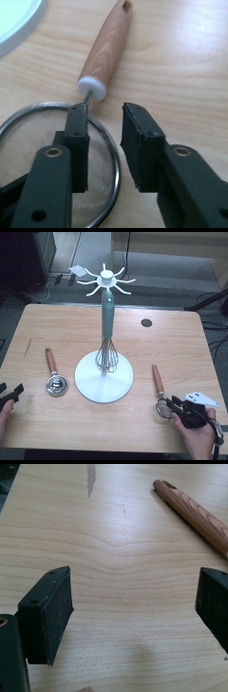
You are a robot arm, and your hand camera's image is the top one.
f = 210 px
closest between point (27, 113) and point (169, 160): point (169, 160)
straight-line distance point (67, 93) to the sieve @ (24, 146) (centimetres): 5.1
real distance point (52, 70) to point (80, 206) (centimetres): 11.0
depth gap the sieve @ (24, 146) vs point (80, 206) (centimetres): 2.0
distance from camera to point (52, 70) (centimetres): 17.1
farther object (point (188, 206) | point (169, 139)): point (169, 139)
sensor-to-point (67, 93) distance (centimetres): 15.9
